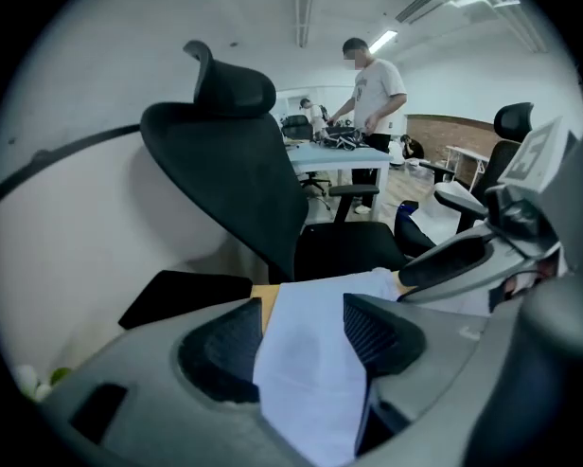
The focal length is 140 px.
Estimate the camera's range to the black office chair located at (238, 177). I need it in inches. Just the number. 10.3
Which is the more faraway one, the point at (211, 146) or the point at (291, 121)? point at (291, 121)
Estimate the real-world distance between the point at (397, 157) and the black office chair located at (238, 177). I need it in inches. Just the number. 144.4
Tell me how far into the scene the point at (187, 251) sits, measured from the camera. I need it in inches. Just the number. 10.3
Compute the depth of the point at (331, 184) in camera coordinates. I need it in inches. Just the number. 80.2
